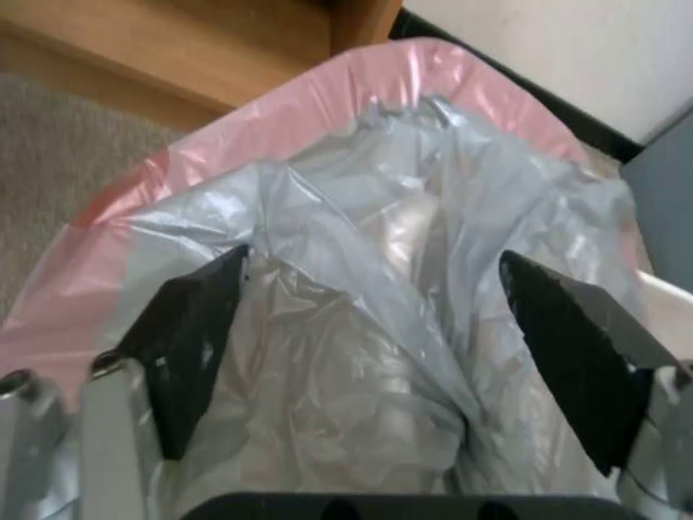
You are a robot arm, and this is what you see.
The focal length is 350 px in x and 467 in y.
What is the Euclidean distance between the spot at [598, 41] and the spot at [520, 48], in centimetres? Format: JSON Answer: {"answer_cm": 14.7}
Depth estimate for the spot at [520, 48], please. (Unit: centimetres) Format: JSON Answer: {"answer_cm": 67.5}
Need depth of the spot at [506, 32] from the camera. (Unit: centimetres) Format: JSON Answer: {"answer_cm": 65.6}
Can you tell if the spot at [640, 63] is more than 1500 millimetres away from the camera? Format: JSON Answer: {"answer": false}
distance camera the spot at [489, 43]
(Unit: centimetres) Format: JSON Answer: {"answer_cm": 67.0}
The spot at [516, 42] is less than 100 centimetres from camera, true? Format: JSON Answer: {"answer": true}
